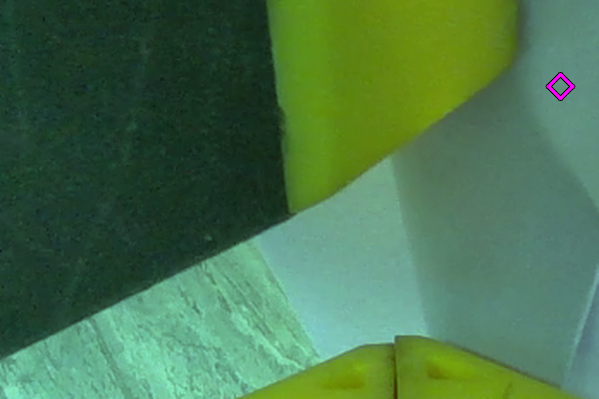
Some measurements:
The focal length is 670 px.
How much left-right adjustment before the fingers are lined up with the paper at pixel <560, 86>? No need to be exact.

0.02 m right

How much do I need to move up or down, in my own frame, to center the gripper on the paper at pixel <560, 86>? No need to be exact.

0.04 m up

